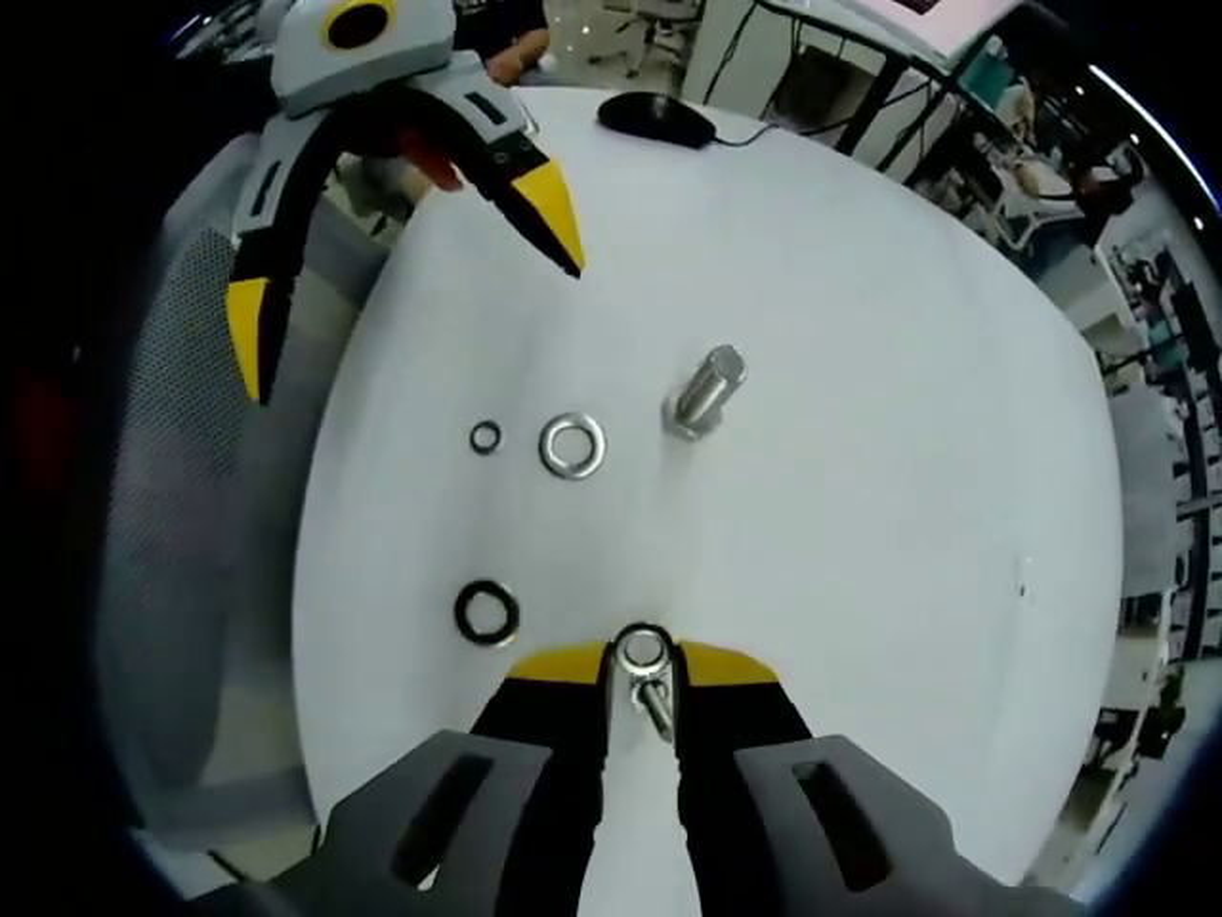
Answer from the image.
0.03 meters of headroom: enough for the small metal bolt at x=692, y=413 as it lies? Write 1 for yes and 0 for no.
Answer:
0
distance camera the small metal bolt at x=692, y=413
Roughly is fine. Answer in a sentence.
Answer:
I'd say 0.20 meters.
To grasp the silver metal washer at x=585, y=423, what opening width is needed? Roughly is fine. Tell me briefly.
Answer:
Around 0.04 meters across.
